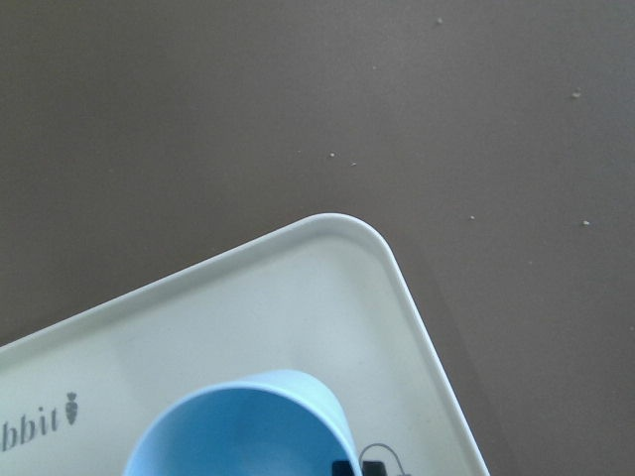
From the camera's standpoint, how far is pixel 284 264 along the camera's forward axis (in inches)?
9.75

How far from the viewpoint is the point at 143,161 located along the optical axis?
261 millimetres

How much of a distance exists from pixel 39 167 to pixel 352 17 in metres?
0.200

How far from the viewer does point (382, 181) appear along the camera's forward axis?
0.818 feet

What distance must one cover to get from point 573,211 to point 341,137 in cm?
12.9

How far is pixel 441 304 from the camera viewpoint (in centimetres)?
24.1

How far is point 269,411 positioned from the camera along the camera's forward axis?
8.97 inches

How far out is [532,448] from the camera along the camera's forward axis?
0.232 meters

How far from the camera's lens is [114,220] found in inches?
10.21

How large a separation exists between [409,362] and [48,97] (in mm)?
255

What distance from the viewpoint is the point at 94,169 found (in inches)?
10.35

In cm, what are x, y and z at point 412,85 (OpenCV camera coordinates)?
(5.1, -8.3, 25.2)

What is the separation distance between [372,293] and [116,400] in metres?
0.151

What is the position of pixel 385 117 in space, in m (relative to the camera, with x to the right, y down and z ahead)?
(0.037, -0.065, 0.252)

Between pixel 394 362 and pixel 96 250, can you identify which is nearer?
pixel 394 362

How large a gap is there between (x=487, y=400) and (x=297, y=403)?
98 millimetres

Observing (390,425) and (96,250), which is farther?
(96,250)

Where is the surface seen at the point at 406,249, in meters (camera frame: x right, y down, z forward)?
(0.047, 0.007, 0.245)

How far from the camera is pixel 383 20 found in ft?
0.842

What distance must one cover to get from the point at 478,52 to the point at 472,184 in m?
0.074
